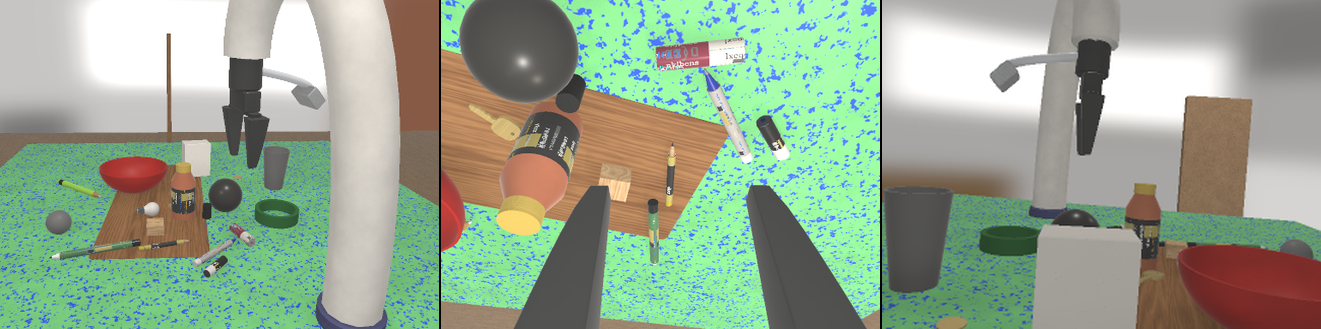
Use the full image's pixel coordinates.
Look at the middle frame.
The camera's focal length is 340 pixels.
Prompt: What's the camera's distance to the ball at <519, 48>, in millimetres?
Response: The ball at <519, 48> sits about 192 millimetres away.

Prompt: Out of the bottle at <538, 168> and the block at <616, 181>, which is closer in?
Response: Closer: the bottle

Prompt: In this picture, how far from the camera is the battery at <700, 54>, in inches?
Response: 9.7 inches, roughly.

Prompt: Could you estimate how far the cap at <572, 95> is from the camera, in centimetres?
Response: Its depth is about 25.8 centimetres.

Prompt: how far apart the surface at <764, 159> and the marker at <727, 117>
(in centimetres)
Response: Best guess: 7.9 centimetres.

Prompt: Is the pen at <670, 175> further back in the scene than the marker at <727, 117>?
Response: Yep

